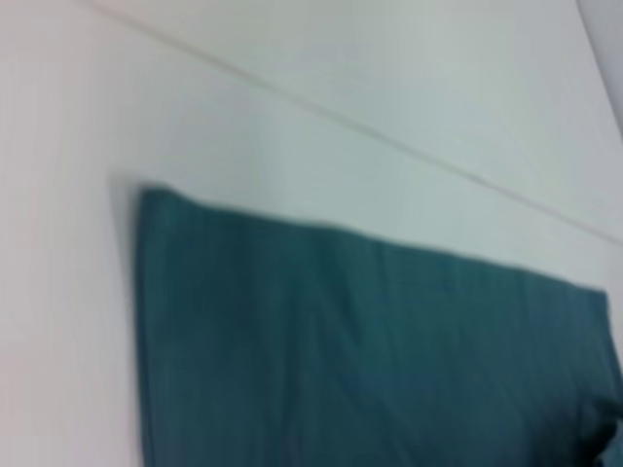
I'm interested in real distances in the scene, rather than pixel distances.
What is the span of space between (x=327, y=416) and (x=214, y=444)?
0.069m

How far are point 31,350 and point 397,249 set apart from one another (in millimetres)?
256

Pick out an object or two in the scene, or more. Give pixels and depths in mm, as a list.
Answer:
- shirt (370, 351): 361 mm

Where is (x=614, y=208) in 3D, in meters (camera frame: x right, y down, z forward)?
(0.398, -0.037, 0.771)

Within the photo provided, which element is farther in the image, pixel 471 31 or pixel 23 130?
pixel 471 31

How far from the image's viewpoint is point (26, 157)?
0.266 meters

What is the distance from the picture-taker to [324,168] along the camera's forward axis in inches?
15.80

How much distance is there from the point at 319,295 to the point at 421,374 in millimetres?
96

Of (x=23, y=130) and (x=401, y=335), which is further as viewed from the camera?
(x=401, y=335)

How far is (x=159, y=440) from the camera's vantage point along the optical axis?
0.261m

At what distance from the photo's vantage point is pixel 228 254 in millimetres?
316

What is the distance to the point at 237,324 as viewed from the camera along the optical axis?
0.303m

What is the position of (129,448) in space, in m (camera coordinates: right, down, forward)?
(-0.074, 0.089, 0.252)

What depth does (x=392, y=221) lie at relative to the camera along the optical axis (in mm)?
432

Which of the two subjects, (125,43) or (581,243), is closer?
(125,43)

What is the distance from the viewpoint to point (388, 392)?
36.0cm

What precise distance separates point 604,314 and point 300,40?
42.4 centimetres

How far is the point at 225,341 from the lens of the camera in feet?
0.970
